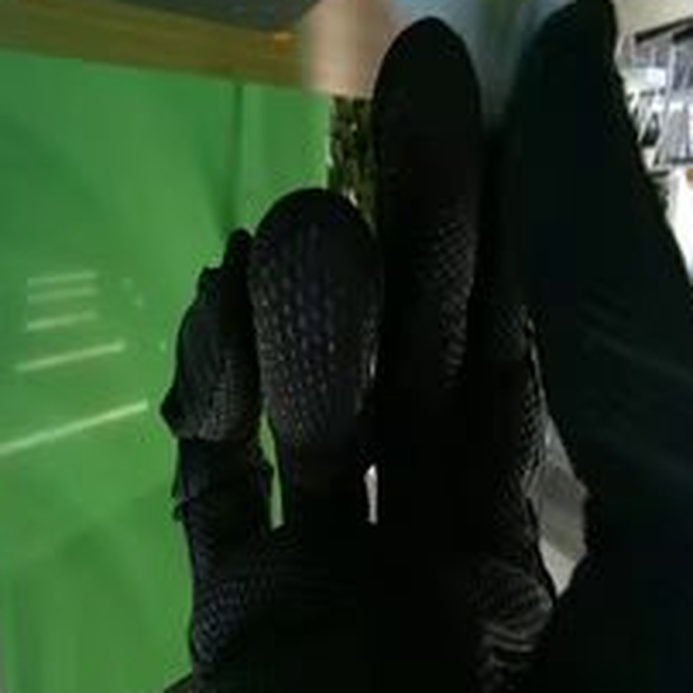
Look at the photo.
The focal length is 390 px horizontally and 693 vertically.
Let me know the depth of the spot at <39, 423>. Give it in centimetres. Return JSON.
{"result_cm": 107.2}
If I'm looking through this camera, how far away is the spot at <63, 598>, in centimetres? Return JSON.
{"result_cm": 115.0}
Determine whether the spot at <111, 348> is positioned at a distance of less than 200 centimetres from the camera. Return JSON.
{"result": true}
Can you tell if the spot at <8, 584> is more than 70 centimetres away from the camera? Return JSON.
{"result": true}
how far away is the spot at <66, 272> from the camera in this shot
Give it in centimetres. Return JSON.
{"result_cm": 107.4}
